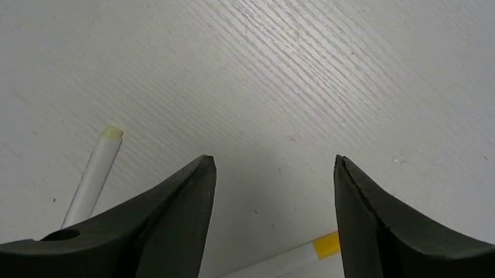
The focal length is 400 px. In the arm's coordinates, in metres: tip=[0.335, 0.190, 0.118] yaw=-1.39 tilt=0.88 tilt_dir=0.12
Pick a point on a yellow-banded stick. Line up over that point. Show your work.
Yellow-banded stick: at (270, 267)
Spot straight below the gripper: (268, 145)
Error right in the picture ≈ 0.002 m
Error up in the picture ≈ -0.079 m
Picture right, in the arm's axes = (cos(yaw), sin(yaw)) = (cos(-1.39), sin(-1.39)) = (0.180, -0.984)
Picture up, in the arm's axes = (-sin(yaw), cos(yaw)) = (0.984, 0.180)
Move = error right × picture right + error up × picture up = 0.002 × (0.180, -0.984) + (-0.079) × (0.984, 0.180) = (-0.077, -0.016) m
Target = tip + move = (0.335, 0.190) + (-0.077, -0.016) = (0.258, 0.174) m
Length of the move = √((-0.077)² + (-0.016)²) = 0.079 m
Already lined up (within 0.02 m)? 0.079 ≥ 0.02, so no
